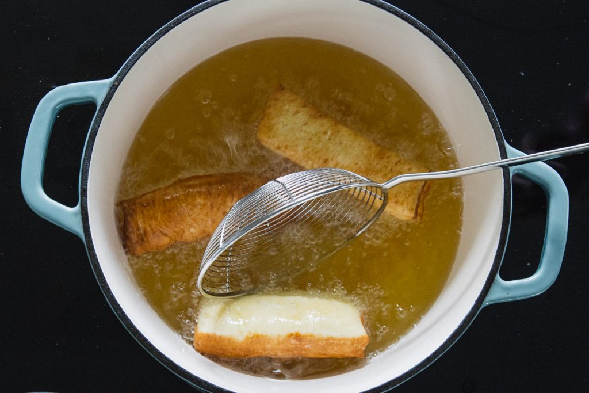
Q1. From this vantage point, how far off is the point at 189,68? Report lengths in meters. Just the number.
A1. 0.521

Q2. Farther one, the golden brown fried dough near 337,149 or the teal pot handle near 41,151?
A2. golden brown fried dough

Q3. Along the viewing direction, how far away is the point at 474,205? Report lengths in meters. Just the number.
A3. 0.520

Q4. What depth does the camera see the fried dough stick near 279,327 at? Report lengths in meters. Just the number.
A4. 0.491

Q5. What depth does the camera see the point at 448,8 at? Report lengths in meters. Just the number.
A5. 0.537

